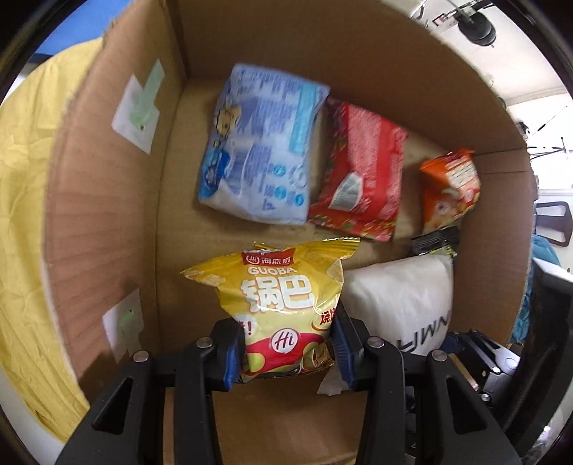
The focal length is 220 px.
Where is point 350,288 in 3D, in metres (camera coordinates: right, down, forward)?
(0.039, 0.029, 0.130)

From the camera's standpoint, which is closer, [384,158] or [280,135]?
[280,135]

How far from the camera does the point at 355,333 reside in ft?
0.273

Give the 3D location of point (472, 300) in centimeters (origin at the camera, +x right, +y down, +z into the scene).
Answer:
(21.0, 6.7, 17.7)

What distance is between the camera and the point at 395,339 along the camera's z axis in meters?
0.113

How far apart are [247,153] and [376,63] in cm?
10.3

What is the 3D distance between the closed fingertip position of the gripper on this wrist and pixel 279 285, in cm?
3.9

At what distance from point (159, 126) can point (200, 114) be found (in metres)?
0.035

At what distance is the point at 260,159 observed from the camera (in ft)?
0.340

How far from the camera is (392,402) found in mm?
45

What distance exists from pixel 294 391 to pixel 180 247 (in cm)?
13.2

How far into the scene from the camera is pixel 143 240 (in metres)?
0.112

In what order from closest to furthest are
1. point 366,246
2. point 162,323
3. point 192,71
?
point 192,71 < point 162,323 < point 366,246

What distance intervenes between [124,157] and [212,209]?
7.1 cm

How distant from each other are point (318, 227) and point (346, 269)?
0.137 feet

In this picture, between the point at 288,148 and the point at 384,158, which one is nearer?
the point at 288,148

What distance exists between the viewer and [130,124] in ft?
0.237

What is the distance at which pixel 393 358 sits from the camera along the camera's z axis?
0.064 meters

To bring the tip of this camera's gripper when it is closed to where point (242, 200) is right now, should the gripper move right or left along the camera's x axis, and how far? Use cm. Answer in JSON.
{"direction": "left", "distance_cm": 2.3}

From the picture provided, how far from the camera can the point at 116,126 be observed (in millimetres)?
61

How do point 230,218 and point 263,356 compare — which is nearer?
point 263,356

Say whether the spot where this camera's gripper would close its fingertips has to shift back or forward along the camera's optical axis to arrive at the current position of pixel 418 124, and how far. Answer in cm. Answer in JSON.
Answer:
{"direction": "forward", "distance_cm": 2.4}

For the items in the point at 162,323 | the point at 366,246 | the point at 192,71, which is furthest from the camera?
the point at 366,246

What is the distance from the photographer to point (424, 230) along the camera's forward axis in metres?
0.173

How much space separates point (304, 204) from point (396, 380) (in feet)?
0.314

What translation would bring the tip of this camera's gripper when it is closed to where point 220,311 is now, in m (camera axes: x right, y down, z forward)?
(-0.049, 0.016, 0.018)

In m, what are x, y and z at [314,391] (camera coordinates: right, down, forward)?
(0.020, 0.112, 0.135)
